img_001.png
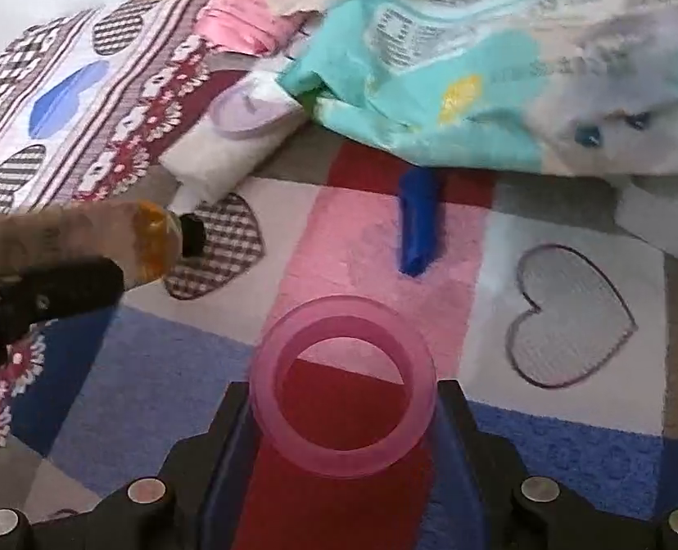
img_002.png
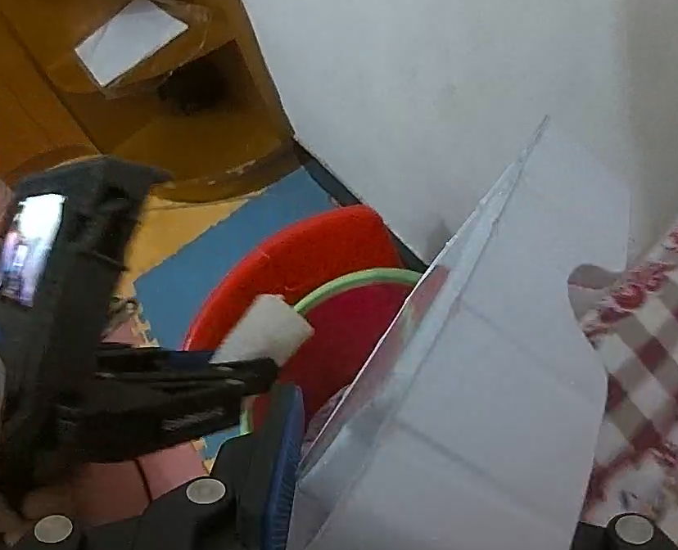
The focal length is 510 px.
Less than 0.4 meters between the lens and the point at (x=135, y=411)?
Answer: yep
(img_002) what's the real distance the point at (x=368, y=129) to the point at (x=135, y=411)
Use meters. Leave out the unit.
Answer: 0.650
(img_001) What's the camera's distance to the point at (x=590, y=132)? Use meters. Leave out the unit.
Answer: 0.127
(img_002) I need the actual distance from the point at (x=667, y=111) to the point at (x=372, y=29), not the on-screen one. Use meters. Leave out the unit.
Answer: 0.361
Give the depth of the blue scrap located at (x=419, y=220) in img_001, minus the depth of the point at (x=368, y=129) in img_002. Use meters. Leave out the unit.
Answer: -0.548
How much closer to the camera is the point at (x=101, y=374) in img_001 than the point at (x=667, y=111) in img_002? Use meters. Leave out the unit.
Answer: 0.070
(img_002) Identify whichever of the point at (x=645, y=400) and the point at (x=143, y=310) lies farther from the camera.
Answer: point at (x=143, y=310)
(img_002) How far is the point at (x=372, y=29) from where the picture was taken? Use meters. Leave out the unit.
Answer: 0.529
